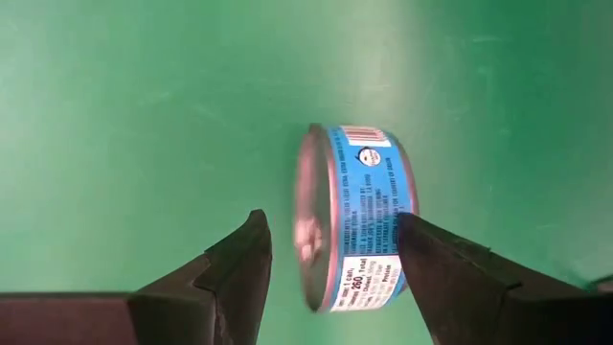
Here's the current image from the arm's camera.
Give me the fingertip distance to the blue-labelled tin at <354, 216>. About 0.012 metres
